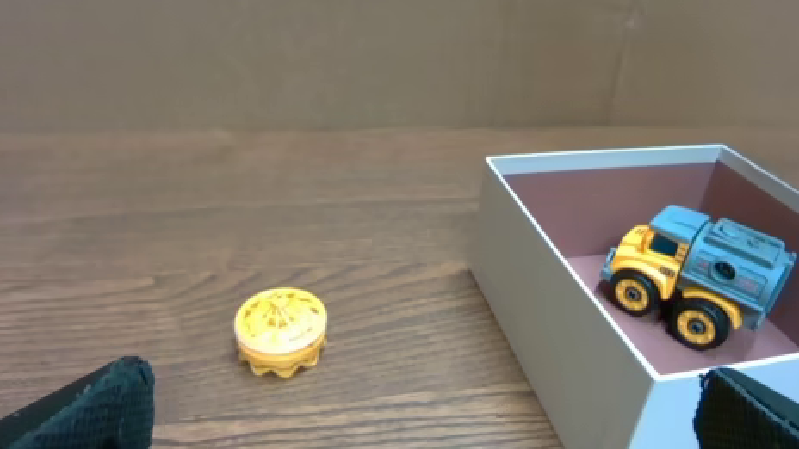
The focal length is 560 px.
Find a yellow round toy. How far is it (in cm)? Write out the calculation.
Location: (283, 315)
Opposite edges: (235, 332), (324, 332)
Apparent size = 324 − 235 = 89 px
Actual size ≈ 4.9 cm
Depth = focal length × actual size ÷ apparent size = 560 × 4.9 ÷ 89 = 30.8 cm
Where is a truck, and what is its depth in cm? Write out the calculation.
Location: (696, 270)
Opposite edges: (666, 325), (724, 219)
Apparent size = √((724 − 666)² + (325 − 219)²) = 121 px
Actual size ≈ 7.7 cm
Depth = focal length × actual size ÷ apparent size = 560 × 7.7 ÷ 121 = 35.6 cm
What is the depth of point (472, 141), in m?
0.61
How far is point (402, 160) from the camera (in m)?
0.56
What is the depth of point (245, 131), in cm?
59.1
